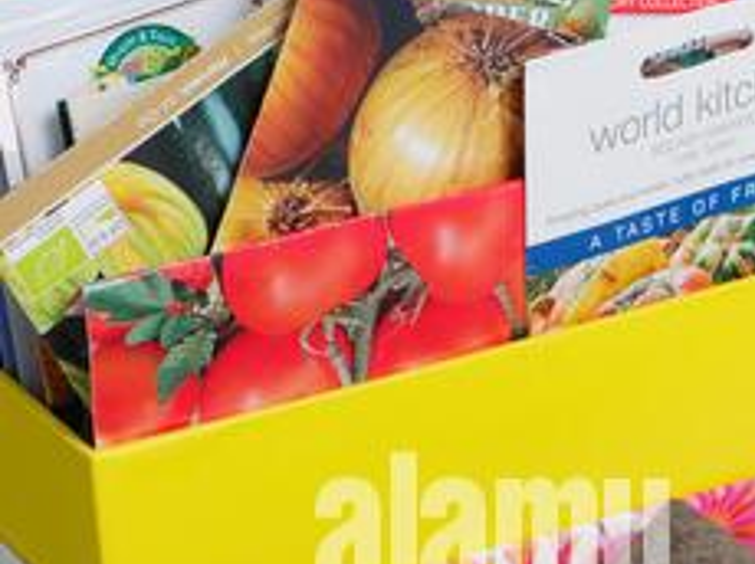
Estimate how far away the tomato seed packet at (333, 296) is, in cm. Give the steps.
Endpoints: (90, 368), (524, 257)
Actual span ≈ 13.5 cm
Span in the image = √((524 − 90)² + (368 − 257)²) = 448 px
Focal length ≈ 4040 px
Depth = focal length × actual span ÷ span in the image = 4040 × 13.5 ÷ 448 = 121.7 cm
